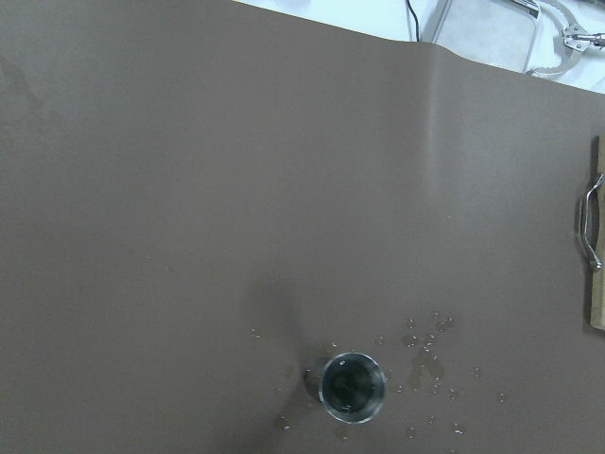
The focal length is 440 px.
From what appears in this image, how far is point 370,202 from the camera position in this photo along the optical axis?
18.71 inches

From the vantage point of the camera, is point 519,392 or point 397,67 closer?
point 519,392

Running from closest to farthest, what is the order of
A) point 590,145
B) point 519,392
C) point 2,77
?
point 519,392, point 2,77, point 590,145

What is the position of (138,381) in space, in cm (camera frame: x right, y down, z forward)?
(-15.0, 13.8, 39.9)

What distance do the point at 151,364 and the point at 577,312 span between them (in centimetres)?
43.6

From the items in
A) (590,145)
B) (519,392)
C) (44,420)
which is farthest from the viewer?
(590,145)

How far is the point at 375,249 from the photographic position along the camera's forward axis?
461mm

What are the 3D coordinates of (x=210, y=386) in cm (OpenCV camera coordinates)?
(-8.5, 14.4, 40.5)

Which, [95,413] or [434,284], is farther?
[434,284]

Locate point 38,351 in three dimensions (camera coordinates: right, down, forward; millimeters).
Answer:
(-240, 110, 397)

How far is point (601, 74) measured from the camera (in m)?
0.694

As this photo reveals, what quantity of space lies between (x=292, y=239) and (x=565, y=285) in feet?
0.979

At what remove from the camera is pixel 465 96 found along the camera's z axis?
1.732ft

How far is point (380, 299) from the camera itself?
44.6 centimetres

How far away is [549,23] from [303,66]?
1.548 feet

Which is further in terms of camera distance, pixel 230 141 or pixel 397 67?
pixel 397 67

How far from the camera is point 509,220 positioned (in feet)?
1.599

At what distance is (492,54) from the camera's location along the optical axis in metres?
0.636

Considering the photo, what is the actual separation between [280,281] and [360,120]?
20.7 centimetres

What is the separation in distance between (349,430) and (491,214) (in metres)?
0.274

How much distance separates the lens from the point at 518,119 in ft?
1.730

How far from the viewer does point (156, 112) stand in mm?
478

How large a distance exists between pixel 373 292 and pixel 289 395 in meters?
0.129
